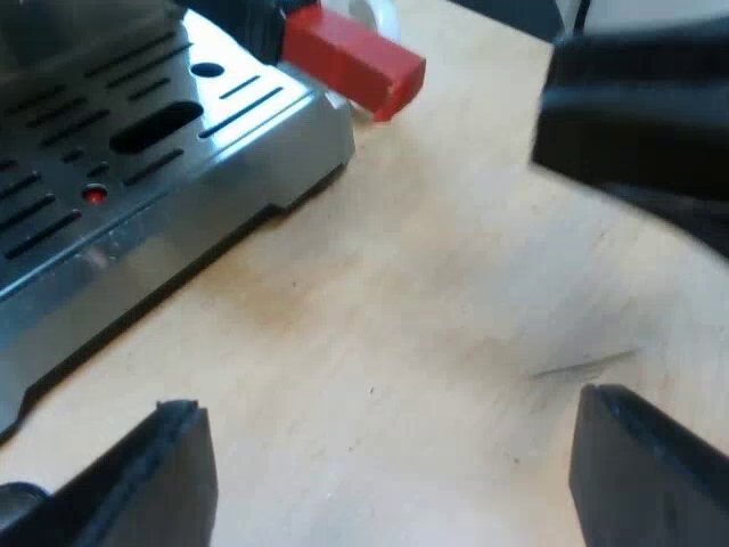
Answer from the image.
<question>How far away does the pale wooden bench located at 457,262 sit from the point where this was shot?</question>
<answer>39.6 cm.</answer>
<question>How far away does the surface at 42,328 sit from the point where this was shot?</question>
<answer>26.9 cm.</answer>
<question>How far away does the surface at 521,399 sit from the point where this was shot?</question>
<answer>33.8 cm.</answer>
